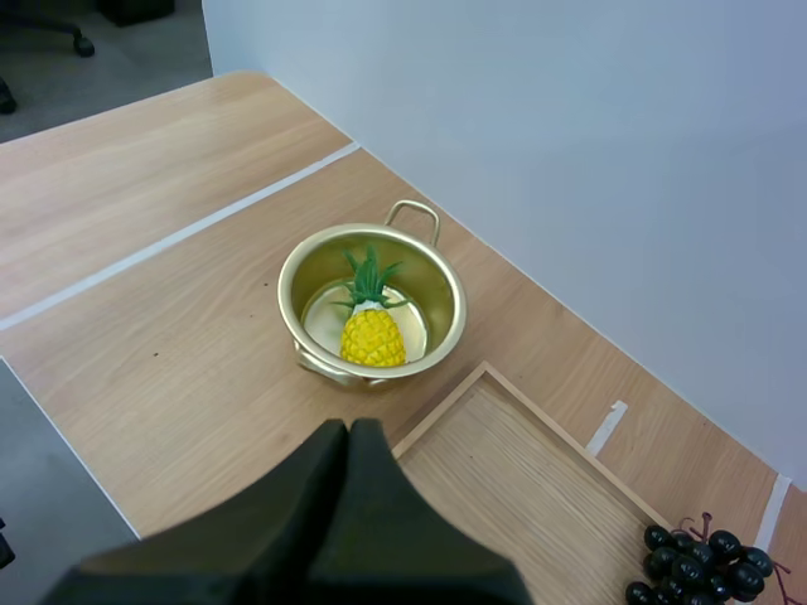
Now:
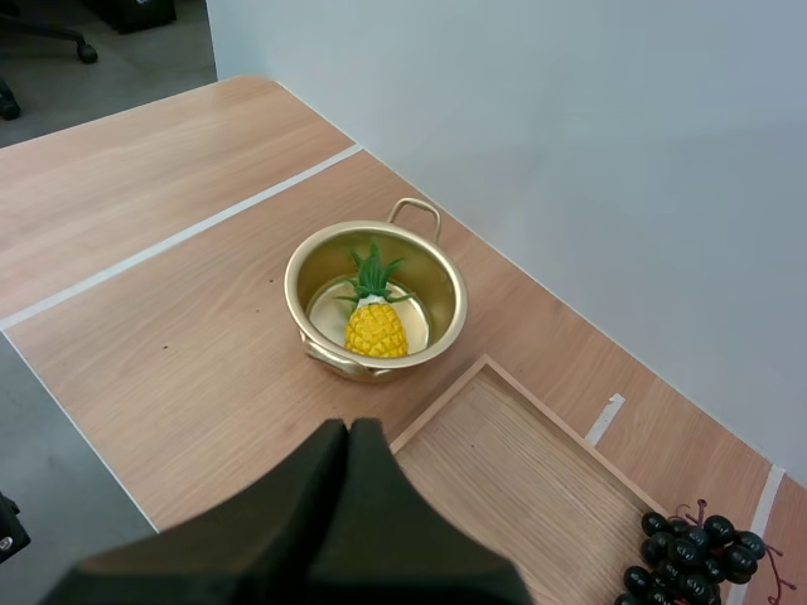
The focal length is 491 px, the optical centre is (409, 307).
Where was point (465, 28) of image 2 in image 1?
[465, 24]
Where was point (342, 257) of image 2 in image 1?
[338, 261]
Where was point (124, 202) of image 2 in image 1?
[115, 203]
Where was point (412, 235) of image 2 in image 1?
[410, 238]
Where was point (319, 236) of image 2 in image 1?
[314, 240]
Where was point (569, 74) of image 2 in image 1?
[572, 73]
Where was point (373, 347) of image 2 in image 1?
[369, 355]
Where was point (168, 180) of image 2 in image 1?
[160, 181]
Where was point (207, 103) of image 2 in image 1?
[201, 101]
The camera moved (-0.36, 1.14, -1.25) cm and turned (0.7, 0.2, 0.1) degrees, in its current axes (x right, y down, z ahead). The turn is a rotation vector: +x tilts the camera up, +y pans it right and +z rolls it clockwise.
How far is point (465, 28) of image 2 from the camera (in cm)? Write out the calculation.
Same point in image 1: (465, 24)
Lens distortion: small
With the camera's turn undone = (465, 24) rotated by (-0.7, -0.2, -0.1) degrees = (462, 32)
Disparity in y = 32 - 28 = 4 px, too small to triangulate
Depth by eye ≈ 46.8 cm
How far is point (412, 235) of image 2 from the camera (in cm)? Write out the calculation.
Same point in image 1: (410, 238)
Lens distortion: small
With the camera's turn undone = (410, 238) rotated by (-0.7, -0.2, -0.1) degrees = (408, 244)
Disparity in y = 244 - 235 = 9 px, too small to triangulate
Depth by eye ≈ 48.4 cm
